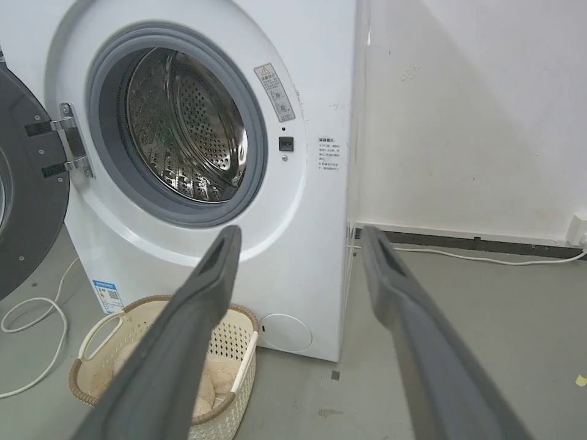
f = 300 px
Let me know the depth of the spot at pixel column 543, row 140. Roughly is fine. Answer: 80 centimeters.
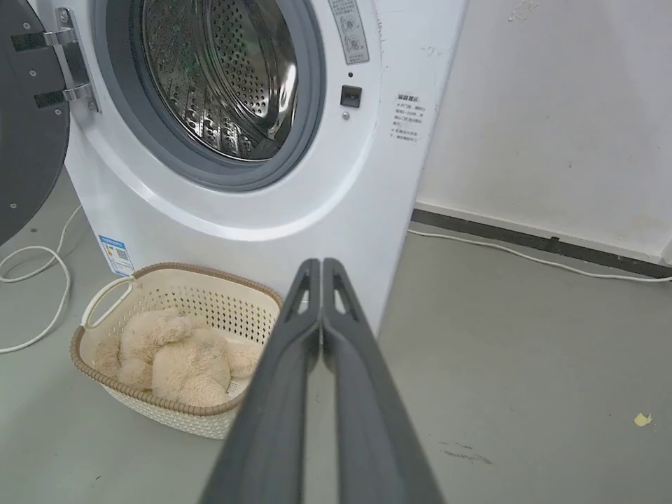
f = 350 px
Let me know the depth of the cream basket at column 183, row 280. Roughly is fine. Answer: 63 centimeters.
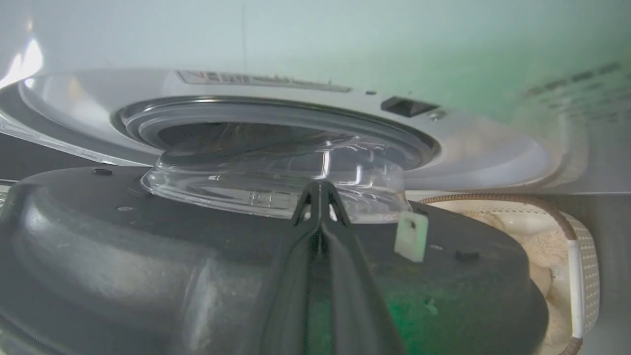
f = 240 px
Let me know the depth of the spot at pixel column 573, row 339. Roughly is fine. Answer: 31 centimeters.
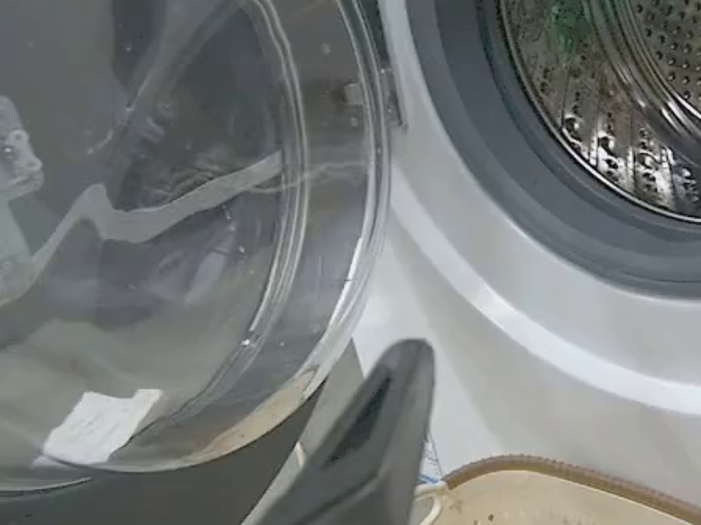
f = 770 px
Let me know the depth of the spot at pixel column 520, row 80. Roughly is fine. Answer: 57 centimeters.
